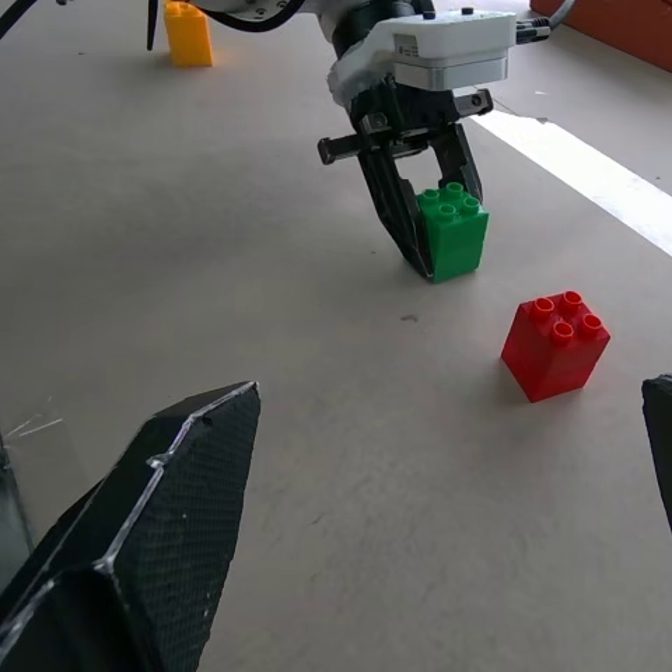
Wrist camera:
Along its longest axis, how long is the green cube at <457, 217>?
4.8cm

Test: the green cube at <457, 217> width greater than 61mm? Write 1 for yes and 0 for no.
0

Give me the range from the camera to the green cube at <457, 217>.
27.6cm

